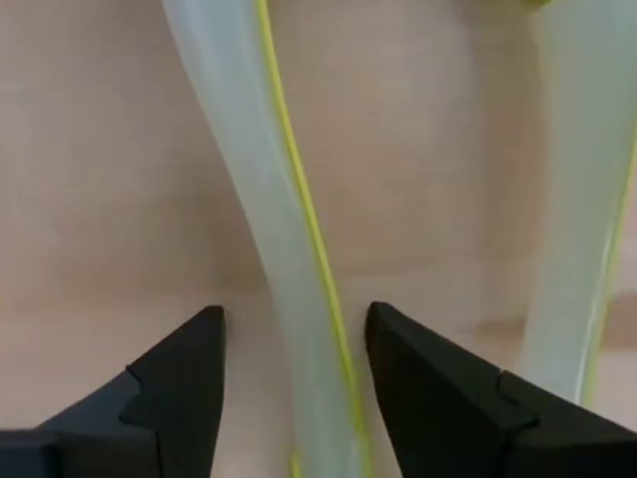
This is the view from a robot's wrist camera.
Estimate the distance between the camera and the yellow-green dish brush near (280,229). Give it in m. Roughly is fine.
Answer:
0.10
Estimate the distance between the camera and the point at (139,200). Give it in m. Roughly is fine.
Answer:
0.10
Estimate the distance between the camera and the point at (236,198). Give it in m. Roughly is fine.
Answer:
0.10
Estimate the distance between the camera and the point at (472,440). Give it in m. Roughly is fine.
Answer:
0.07
